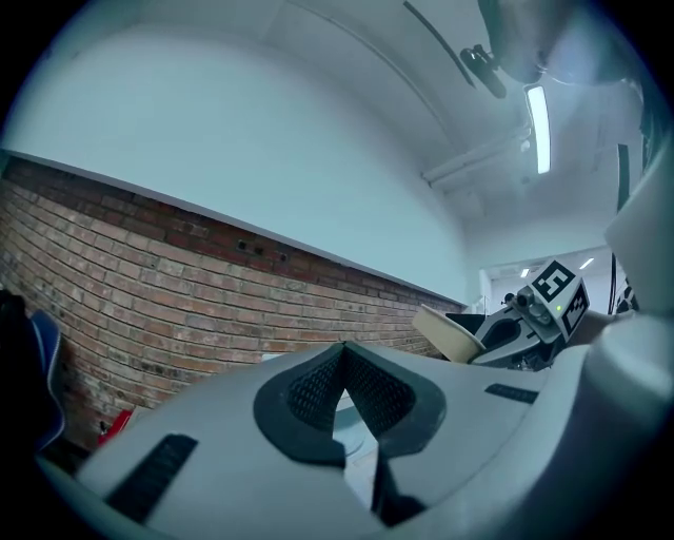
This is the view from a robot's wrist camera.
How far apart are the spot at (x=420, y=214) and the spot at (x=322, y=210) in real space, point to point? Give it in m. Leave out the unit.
1.20
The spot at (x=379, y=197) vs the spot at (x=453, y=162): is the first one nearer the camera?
Yes
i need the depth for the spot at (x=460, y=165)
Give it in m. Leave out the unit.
1.45
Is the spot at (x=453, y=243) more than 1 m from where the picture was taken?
Yes
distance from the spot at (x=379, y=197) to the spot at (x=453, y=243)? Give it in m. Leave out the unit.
1.86
